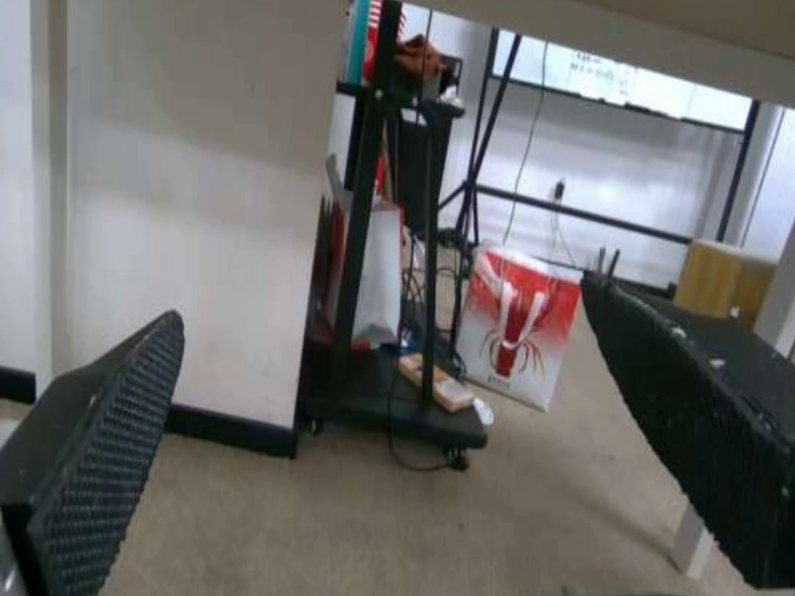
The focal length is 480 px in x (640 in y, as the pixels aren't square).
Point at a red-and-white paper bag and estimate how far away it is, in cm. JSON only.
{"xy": [521, 323], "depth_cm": 134.2}
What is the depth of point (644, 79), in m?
2.55
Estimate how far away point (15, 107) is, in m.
0.81
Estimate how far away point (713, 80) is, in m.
0.70
